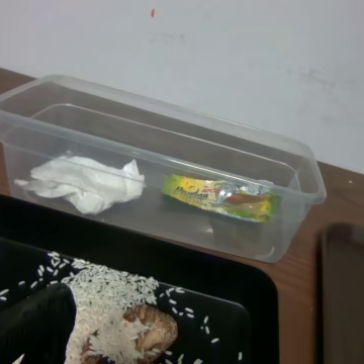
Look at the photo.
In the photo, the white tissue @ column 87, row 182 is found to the left of the gripper.
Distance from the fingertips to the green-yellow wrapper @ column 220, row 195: 209 millimeters.
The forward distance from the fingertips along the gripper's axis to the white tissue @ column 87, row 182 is 212 millimeters.
